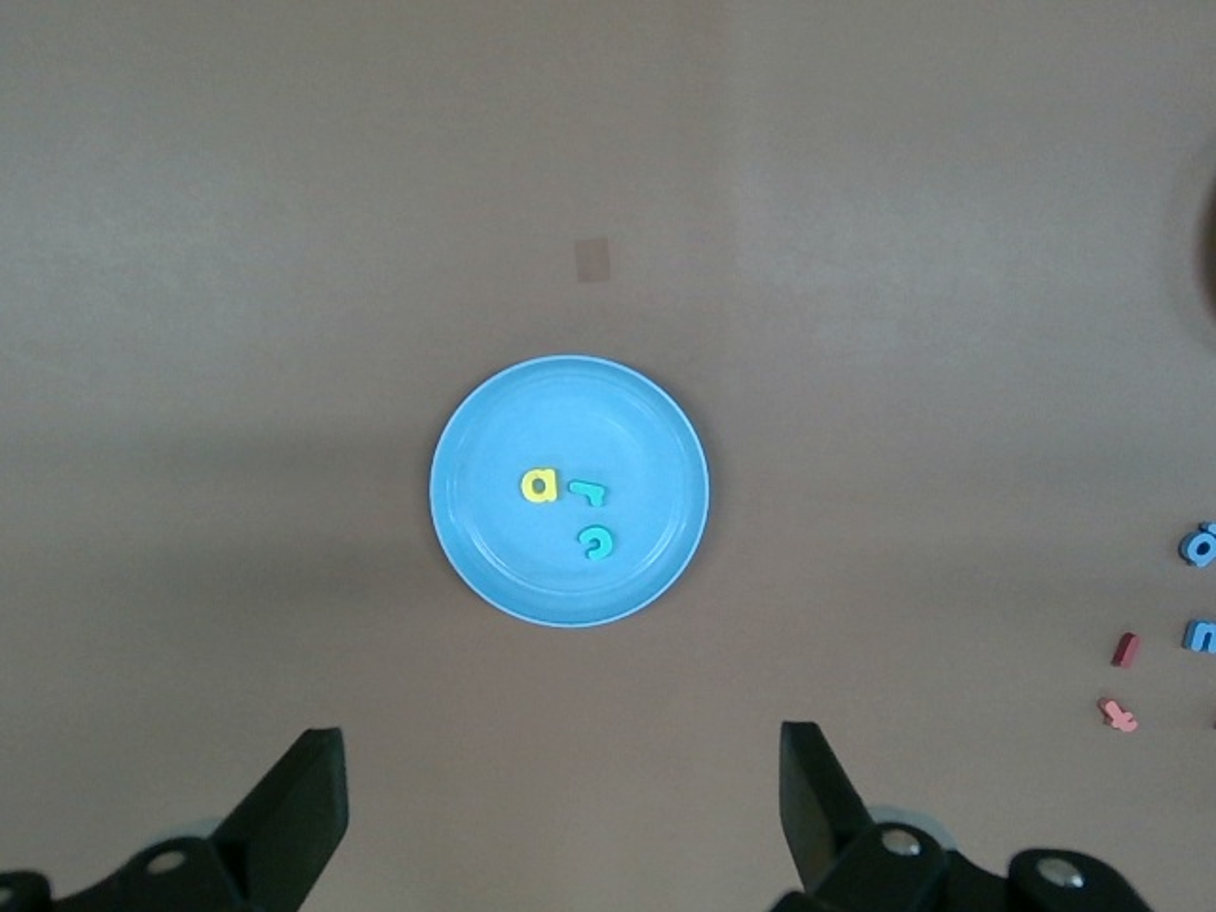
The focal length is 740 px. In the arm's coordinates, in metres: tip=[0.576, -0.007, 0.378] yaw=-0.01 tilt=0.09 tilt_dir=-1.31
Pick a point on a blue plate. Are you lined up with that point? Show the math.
Blue plate: at (567, 474)
Spot straight below the gripper: (587, 458)
Error right in the picture ≈ -0.015 m
Error up in the picture ≈ -0.011 m
Picture right, in the arm's axes = (cos(yaw), sin(yaw)) = (cos(-0.01), sin(-0.01)) = (1.000, -0.010)
Picture up, in the arm's axes = (-sin(yaw), cos(yaw)) = (0.010, 1.000)
Move = error right · picture right + error up · picture up = -0.015 · (1.000, -0.010) + (-0.011) · (0.010, 1.000) = (-0.015, -0.011) m
Target = tip + move = (0.576, -0.007) + (-0.015, -0.011) = (0.561, -0.018) m
Distance to move = √((-0.015)² + (-0.011)²) = 0.019 m
Lined up (within 0.02 m)? 0.019 < 0.02, so yes
